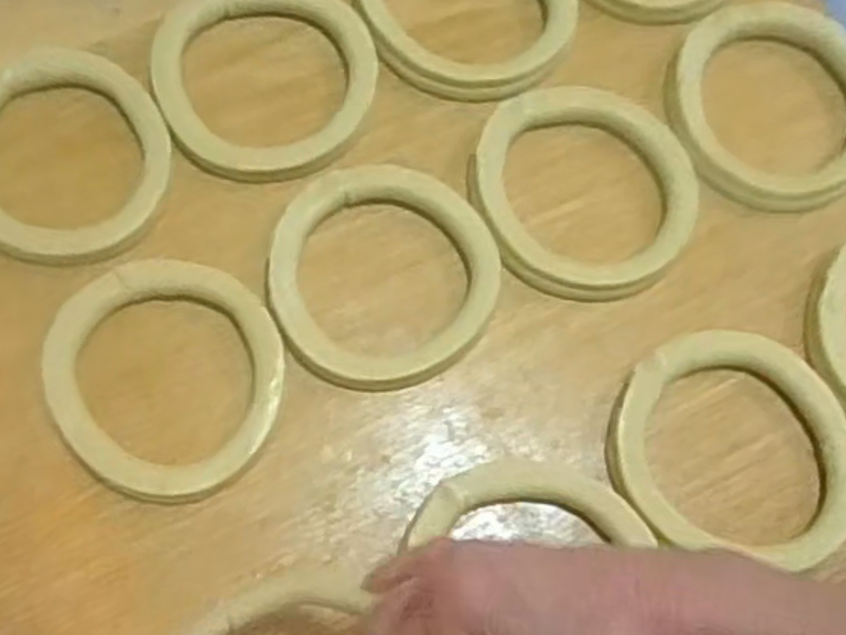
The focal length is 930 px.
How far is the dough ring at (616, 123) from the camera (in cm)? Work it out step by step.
Edges: (469, 192), (698, 192)
True span ≈ 14.5 cm
Apparent span = 698 - 469 = 229 px
Distance = focal length · true span / apparent span = 930 · 14.5 / 229 = 58.9 cm
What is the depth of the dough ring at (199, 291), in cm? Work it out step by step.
Edges: (40, 376), (285, 376)
True span ≈ 14.2 cm
Apparent span = 285 - 40 = 245 px
Distance = focal length · true span / apparent span = 930 · 14.2 / 245 = 53.9 cm
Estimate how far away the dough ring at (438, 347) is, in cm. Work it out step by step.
Edges: (265, 276), (501, 276)
True span ≈ 14.4 cm
Apparent span = 501 - 265 = 236 px
Distance = focal length · true span / apparent span = 930 · 14.4 / 236 = 56.7 cm
